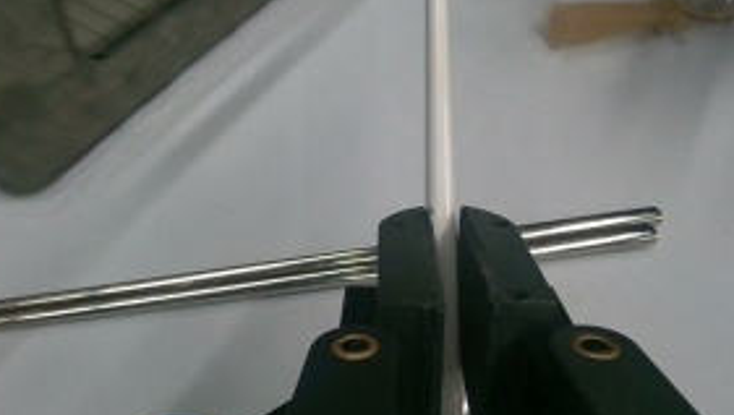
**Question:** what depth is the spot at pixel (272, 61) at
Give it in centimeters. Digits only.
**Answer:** 23.3

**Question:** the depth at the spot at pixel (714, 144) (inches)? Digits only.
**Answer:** 9.6

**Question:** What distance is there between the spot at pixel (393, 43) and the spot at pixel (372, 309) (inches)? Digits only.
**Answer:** 7.3

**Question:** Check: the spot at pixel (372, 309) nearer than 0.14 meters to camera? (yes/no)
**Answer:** Yes.

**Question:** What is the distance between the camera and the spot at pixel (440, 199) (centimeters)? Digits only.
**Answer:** 12.3

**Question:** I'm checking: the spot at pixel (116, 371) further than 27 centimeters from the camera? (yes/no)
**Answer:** No.

